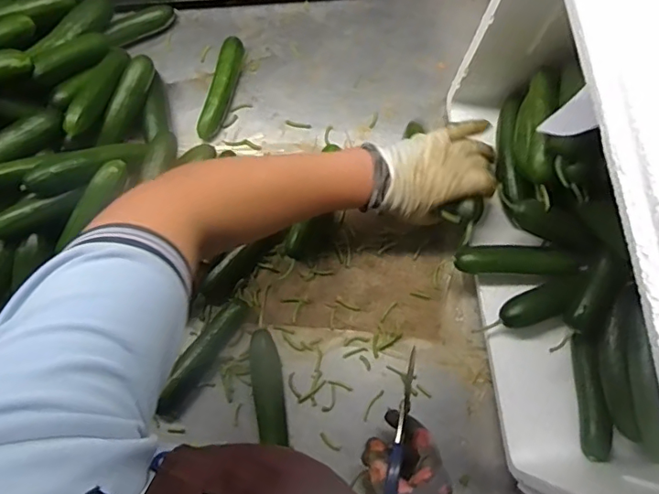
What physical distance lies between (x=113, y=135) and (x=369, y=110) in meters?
0.295

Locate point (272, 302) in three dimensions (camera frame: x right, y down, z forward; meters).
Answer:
(-0.064, 0.062, 0.577)

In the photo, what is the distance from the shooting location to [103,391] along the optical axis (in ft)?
0.827

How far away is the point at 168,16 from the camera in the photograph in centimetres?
64.2

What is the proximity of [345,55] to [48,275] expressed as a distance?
0.466 meters

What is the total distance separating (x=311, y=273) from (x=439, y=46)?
32.8cm

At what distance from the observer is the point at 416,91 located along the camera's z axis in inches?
24.85

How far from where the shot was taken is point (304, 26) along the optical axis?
652 mm

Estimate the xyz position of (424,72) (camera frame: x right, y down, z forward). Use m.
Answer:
(0.117, -0.215, 0.638)

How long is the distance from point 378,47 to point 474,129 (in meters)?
0.200

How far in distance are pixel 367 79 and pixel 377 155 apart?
18.3 cm

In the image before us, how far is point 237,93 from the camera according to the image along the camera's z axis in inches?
24.82

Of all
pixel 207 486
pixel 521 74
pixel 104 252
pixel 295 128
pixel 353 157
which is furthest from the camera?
pixel 295 128

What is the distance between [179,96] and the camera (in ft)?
2.070

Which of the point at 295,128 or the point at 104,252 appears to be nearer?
the point at 104,252

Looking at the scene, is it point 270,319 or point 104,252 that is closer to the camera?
point 104,252

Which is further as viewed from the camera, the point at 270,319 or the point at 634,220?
the point at 270,319

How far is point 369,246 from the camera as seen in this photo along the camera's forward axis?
58.3cm

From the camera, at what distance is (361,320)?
1.852 ft

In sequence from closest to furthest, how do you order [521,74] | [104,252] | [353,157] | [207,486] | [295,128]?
[207,486] < [104,252] < [353,157] < [521,74] < [295,128]

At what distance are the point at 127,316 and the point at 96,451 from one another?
7.9 cm

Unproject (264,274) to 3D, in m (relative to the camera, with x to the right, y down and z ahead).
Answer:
(-0.073, 0.031, 0.580)

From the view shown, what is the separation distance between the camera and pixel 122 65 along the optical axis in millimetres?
575
